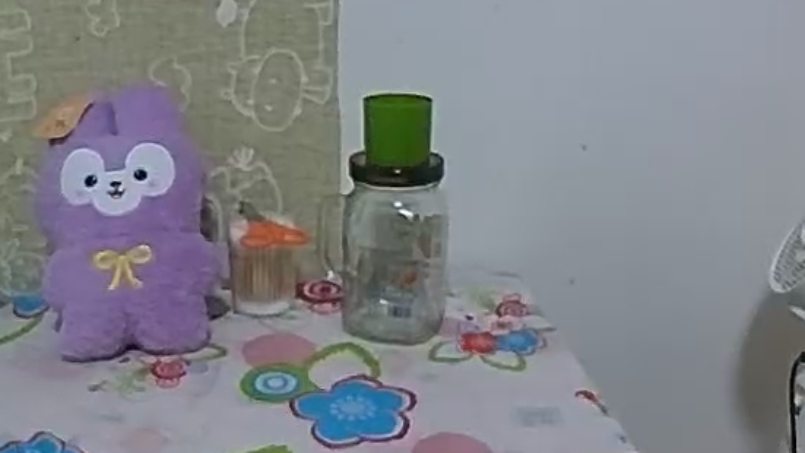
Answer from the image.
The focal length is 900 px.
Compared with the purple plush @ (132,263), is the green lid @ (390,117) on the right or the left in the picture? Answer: right
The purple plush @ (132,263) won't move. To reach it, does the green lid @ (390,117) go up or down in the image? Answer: down
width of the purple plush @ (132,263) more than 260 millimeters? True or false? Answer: false
